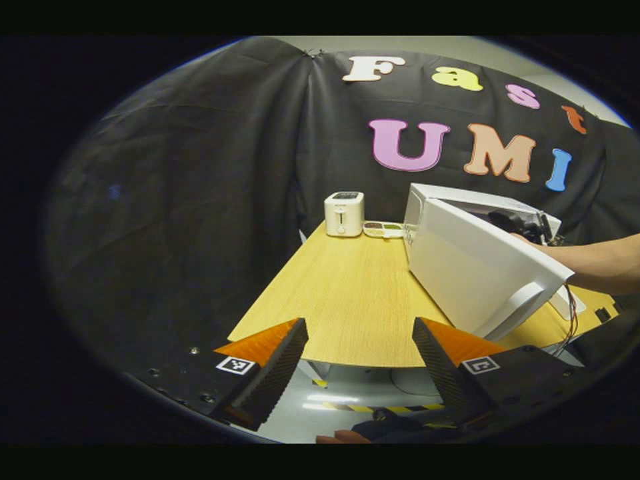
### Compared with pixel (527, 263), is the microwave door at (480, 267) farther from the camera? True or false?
True

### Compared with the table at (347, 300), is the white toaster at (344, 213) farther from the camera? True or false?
True

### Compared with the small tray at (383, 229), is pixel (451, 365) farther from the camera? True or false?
False

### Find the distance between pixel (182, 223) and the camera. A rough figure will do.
Pixel (182, 223) sits about 46cm away.

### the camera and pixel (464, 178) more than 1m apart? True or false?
False

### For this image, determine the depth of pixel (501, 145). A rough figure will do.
Looks like 53cm.

